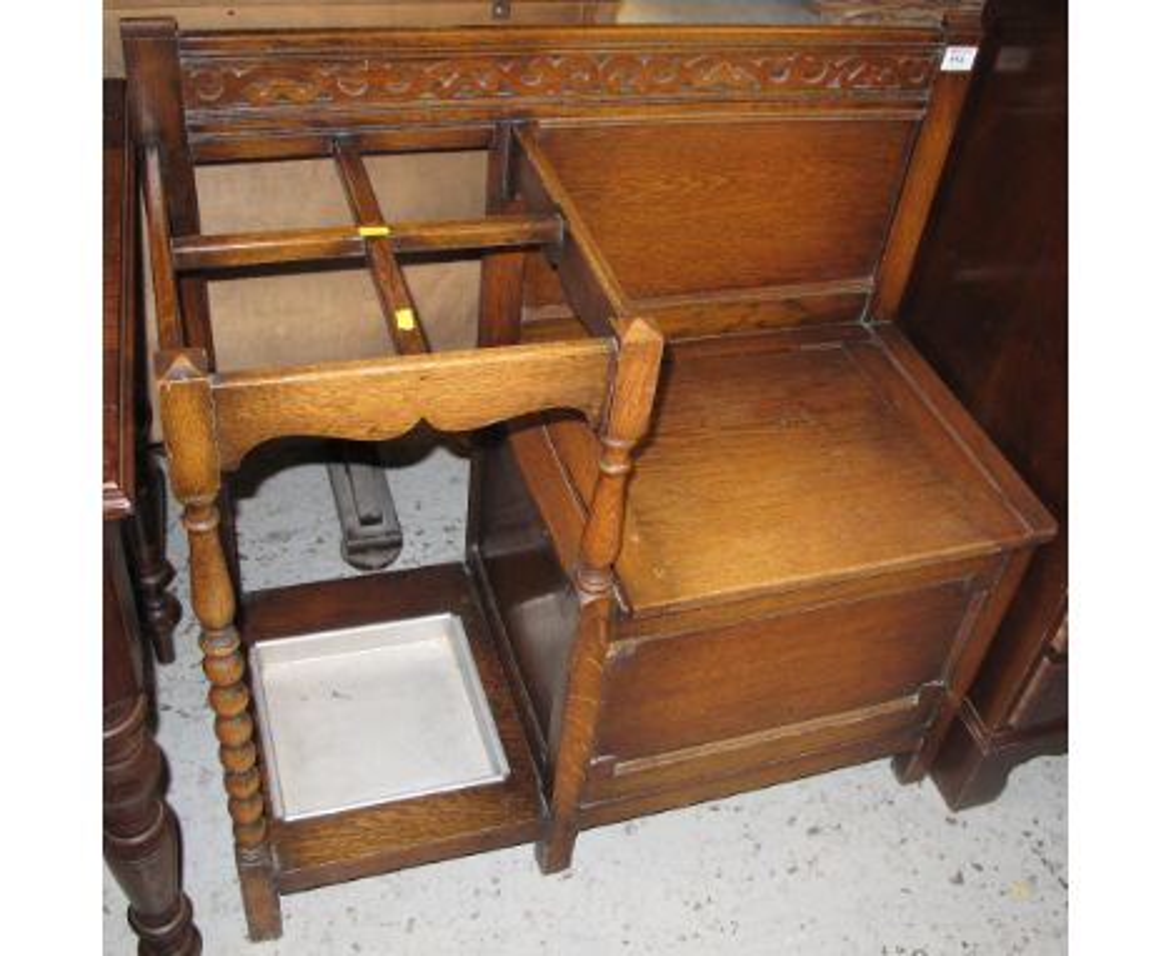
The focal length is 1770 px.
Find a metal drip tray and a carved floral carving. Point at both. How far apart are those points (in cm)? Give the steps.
Metal drip tray: pixel (371, 717), depth ≈ 205.0 cm
Carved floral carving: pixel (554, 78), depth ≈ 182.9 cm
Difference across the image ≈ 72.3 cm
Depth difference = 205.0 − 182.9 = 22.1 cm
Straight-line distance = √(difference across the image² + depth difference²) = √(72.3² + 22.1²) = 75.6 cm
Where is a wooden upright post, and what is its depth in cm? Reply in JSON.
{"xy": [218, 626], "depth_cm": 160.3}
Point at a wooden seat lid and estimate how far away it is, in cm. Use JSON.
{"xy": [801, 471], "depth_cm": 191.1}
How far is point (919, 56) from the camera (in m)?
1.93
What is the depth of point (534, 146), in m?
1.83
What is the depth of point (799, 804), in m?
2.11
